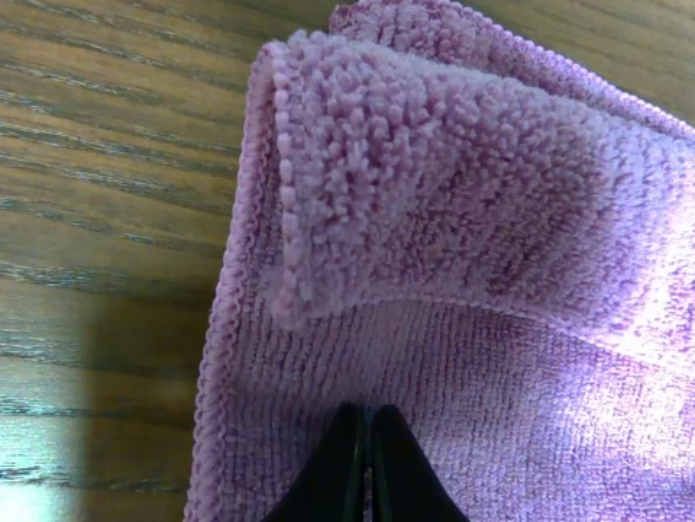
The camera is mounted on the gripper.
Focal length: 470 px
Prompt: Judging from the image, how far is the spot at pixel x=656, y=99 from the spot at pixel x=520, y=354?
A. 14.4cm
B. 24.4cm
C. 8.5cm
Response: C.

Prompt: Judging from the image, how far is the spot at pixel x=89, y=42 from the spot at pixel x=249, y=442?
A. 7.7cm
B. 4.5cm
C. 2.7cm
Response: A.

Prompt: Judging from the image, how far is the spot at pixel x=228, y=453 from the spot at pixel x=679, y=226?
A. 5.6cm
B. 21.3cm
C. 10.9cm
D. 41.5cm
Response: C.

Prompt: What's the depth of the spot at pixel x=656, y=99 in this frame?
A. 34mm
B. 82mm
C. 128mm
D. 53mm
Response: C.

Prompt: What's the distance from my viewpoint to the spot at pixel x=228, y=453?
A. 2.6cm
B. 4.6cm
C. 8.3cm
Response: C.

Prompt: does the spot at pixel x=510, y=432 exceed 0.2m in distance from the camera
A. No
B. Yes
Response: A.

